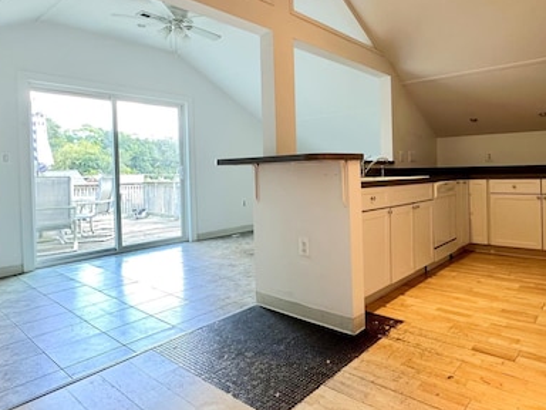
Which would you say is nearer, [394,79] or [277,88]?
[277,88]

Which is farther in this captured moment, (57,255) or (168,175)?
(168,175)

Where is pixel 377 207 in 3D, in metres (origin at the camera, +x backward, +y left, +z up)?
(-2.44, -0.76, -0.01)

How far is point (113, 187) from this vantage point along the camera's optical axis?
5164 mm

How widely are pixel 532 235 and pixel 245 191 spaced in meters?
4.41

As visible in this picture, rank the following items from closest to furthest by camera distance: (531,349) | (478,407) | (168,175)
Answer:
(478,407) → (531,349) → (168,175)

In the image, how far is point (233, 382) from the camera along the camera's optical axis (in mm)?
1880

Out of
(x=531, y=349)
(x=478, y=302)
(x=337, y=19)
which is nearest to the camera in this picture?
(x=531, y=349)

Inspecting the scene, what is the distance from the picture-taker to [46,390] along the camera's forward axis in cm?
203

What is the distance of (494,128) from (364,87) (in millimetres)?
1816

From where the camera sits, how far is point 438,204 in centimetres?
322

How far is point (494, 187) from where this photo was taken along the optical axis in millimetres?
3681

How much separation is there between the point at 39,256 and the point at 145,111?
2176mm

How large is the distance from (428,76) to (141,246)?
174 inches

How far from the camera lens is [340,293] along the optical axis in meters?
2.27

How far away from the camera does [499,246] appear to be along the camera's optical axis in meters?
3.75

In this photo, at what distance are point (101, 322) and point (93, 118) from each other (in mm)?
3061

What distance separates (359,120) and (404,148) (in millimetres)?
862

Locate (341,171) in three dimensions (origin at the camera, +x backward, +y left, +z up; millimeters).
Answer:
(-2121, -439, 210)

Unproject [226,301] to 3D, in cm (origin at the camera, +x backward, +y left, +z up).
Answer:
(-304, 32, -74)

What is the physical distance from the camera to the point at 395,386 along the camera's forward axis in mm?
1653

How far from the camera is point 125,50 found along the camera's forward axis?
503 centimetres
